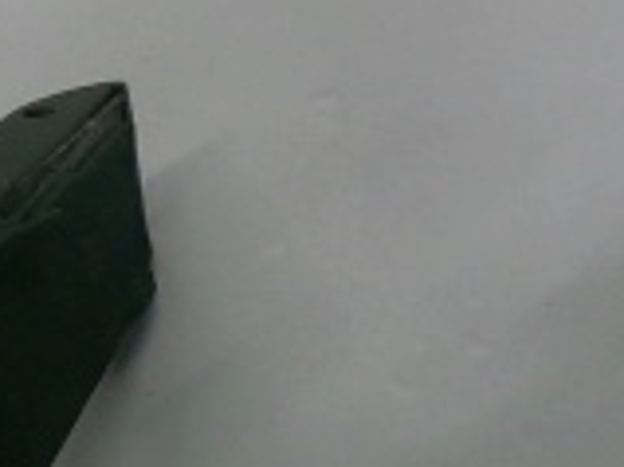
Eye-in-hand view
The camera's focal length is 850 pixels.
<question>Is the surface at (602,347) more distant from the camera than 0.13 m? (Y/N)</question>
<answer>N</answer>
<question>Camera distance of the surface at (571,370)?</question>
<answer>0.094 m</answer>
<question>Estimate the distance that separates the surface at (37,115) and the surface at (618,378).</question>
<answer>0.067 m</answer>
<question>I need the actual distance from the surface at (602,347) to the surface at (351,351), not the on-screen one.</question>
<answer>0.028 m</answer>
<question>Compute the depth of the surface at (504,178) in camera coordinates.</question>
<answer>0.102 m</answer>
